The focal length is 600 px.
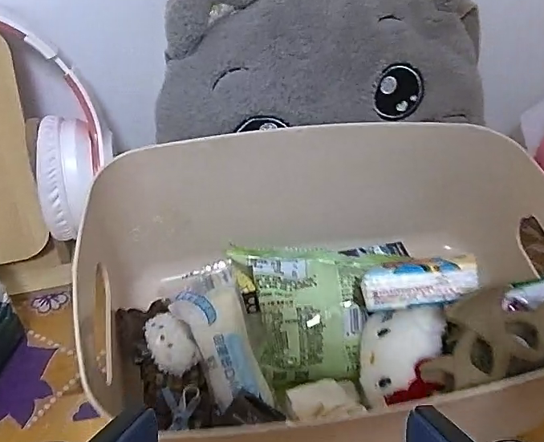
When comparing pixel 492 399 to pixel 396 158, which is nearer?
pixel 492 399

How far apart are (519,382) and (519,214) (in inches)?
7.41

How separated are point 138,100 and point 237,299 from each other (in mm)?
174

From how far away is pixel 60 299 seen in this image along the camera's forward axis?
44.6 cm

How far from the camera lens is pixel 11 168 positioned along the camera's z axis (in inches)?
15.84

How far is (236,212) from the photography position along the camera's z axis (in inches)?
16.42

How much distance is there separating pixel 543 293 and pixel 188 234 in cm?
23.7

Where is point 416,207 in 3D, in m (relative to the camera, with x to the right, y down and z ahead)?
(0.108, -0.011, 0.443)

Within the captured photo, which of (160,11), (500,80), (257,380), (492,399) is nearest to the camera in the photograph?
(492,399)

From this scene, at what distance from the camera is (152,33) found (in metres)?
0.409

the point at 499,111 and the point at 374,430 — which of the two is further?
the point at 499,111

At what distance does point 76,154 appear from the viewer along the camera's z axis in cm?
39.0

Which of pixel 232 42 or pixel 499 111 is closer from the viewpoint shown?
pixel 232 42

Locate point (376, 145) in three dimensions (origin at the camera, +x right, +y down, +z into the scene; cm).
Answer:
(7.2, -5.3, 40.8)

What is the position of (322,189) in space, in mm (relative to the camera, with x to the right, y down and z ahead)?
(36, -22, 421)

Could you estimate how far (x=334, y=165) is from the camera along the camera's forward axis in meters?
0.411

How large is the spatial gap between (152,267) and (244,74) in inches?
5.78

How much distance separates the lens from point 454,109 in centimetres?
42.0

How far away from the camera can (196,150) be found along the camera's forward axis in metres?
0.383

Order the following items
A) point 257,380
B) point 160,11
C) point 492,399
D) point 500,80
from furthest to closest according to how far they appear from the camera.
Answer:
point 500,80, point 160,11, point 257,380, point 492,399

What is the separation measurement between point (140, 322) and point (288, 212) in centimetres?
12.9

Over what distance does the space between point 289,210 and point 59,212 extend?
0.531 ft

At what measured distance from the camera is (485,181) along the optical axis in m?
0.429
